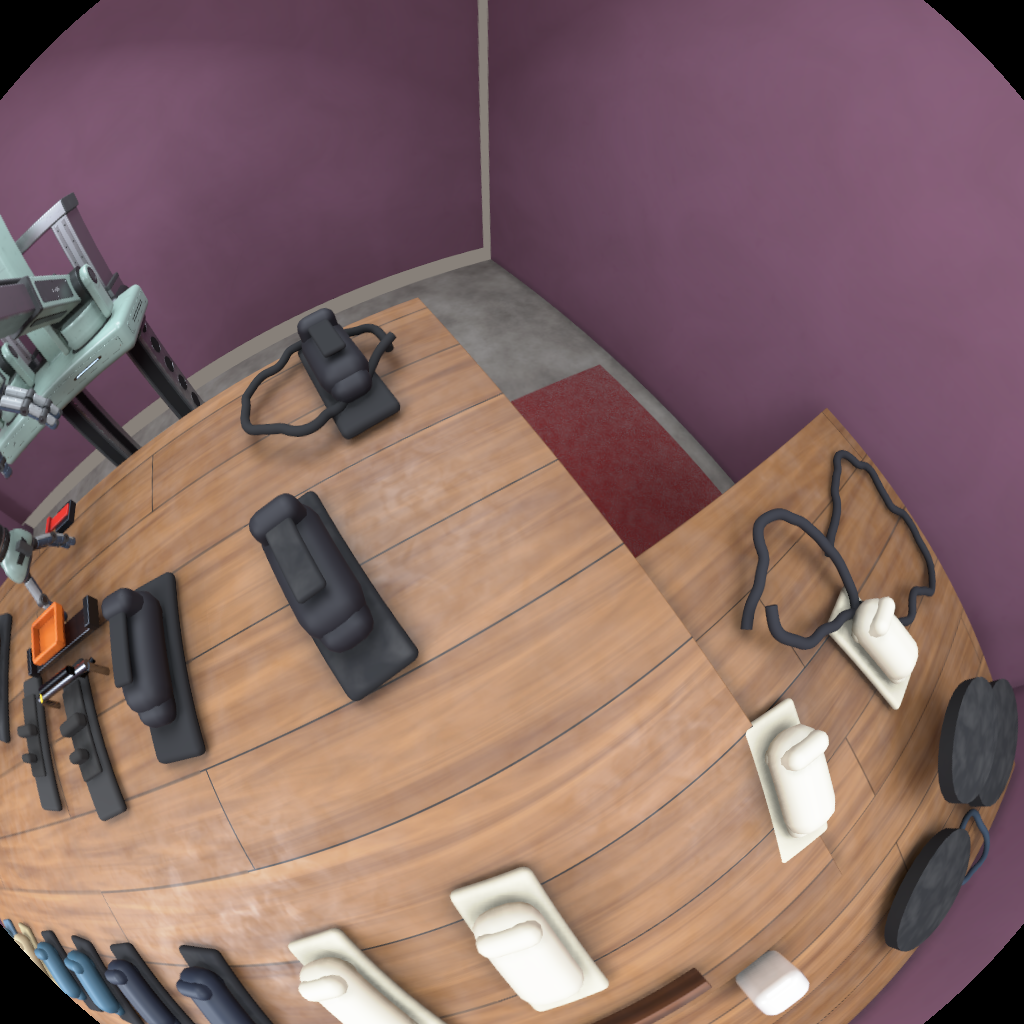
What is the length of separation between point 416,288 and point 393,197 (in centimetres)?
55.5

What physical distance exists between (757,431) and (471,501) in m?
1.12

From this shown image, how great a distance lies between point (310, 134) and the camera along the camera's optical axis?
1.04 metres

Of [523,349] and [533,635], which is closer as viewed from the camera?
[533,635]

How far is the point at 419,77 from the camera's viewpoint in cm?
101.6

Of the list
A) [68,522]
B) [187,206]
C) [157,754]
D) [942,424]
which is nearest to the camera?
[157,754]

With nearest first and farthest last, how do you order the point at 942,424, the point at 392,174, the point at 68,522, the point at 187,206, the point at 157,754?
the point at 157,754 → the point at 68,522 → the point at 942,424 → the point at 187,206 → the point at 392,174

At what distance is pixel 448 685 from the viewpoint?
15.18 inches

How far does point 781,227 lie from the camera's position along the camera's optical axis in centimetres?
67.3

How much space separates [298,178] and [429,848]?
7.603 feet

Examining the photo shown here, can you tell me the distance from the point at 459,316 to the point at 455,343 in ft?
4.39

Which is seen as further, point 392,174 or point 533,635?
point 392,174

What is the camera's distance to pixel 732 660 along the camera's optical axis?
413mm

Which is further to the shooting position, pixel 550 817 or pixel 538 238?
pixel 538 238

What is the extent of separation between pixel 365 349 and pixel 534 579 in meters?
0.49

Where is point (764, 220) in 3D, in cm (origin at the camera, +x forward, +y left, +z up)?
(70.2, -67.6, 78.1)

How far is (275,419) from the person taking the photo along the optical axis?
548 millimetres

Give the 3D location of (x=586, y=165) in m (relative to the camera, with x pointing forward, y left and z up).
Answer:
(1.071, -0.281, 1.305)

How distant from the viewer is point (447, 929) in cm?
25.1

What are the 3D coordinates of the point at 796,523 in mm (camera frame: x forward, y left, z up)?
(441, -386, -16)

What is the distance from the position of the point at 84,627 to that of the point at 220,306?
6.239 feet

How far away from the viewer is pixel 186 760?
0.31 metres

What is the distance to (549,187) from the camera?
1302 mm
